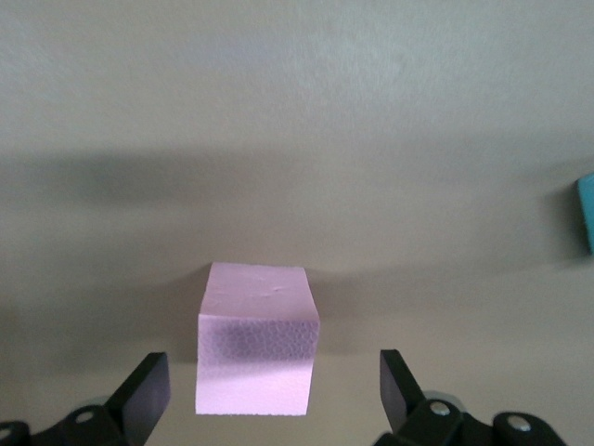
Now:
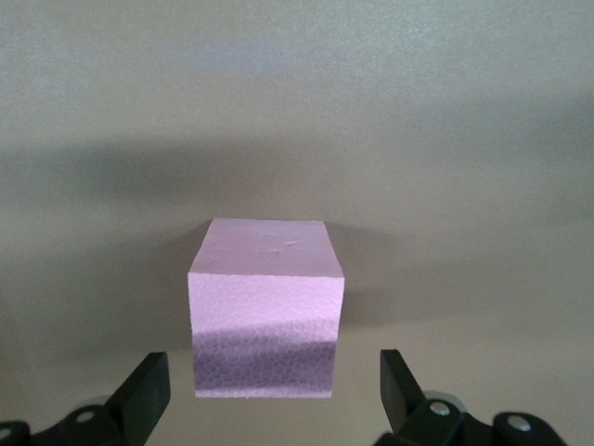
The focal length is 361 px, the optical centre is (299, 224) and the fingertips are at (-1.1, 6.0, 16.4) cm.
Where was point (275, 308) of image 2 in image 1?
[266, 344]
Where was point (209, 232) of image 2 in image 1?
[211, 276]
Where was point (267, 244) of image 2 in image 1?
[259, 289]
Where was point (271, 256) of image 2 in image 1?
[262, 301]
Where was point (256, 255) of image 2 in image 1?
[251, 299]
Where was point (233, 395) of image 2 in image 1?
[227, 412]
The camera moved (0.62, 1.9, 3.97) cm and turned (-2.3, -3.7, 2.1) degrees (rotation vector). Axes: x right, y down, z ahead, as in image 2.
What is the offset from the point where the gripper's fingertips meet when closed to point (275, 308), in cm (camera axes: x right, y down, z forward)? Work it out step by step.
Match in image 1: (266, 344)
Lens distortion: small
Corrected for the turn = (266, 344) rotated by (2.3, 3.7, -2.1) degrees = (294, 328)
Shift in y = 328 - 308 = 20 px
Pixels from centre = 328 - 224 = 104 px
Depth = (focal length * move down - pixels from centre * move ahead) / shift = (361 * 1.9 - 104 * 3.97) / 20 = (685.9 - 412.88) / 20 = 273.02 / 20 = 13.7 cm
Right of the camera = (x - centre x) * depth / focal length = (275 - 299) * 13.7 / 361 = -0.9 cm
Down from the camera = (y - centre y) * depth / focal length = (308 - 224) * 13.7 / 361 = 3.2 cm
Offset = (right, down, depth) - fingertips = (-0.9, 3.2, 13.7) - (-1.1, 6.0, 16.4) = (0.2, -2.8, -2.7) cm
Between the fingers? no
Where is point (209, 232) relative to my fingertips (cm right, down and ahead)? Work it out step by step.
Match in image 1: (211, 276)
Lens distortion: small
Corrected for the turn = (211, 276) rotated by (2.3, 3.7, -2.1) degrees = (237, 263)
Shift in y = 263 - 232 = 31 px
Pixels from centre = 263 - 224 = 39 px
Depth = (focal length * move down - pixels from centre * move ahead) / shift = (361 * 1.9 - 39 * 3.97) / 31 = (685.9 - 154.83) / 31 = 531.07 / 31 = 17.1 cm
Right of the camera = (x - centre x) * depth / focal length = (209 - 299) * 17.1 / 361 = -4.3 cm
Down from the camera = (y - centre y) * depth / focal length = (232 - 224) * 17.1 / 361 = 0.4 cm
Offset = (right, down, depth) - fingertips = (-4.3, 0.4, 17.1) - (-1.1, 6.0, 16.4) = (-3.2, -5.6, 0.7) cm
Between the fingers? no
